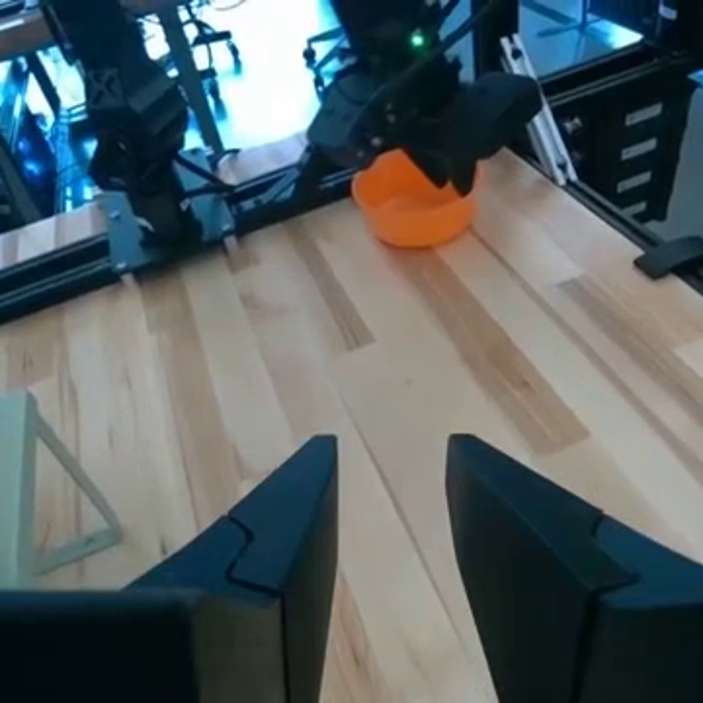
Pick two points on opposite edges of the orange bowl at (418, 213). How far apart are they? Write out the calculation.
Real span ≈ 11.5 cm
Opposite edges: (353, 190), (476, 212)
Span in the image = sqrt((476 - 353)^2 + (212 - 190)^2) = 125 px
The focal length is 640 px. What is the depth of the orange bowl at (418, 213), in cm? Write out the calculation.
Distance from the camera = focal length * real span / span in the image = 640 * 11.5 / 125 = 58.9 cm
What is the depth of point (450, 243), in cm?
56.7
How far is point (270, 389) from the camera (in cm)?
48.3
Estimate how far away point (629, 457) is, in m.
0.383
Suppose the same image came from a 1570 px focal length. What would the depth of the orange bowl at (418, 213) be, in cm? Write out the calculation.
Distance from the camera = focal length * real span / span in the image = 1570 * 11.5 / 125 = 144.4 cm
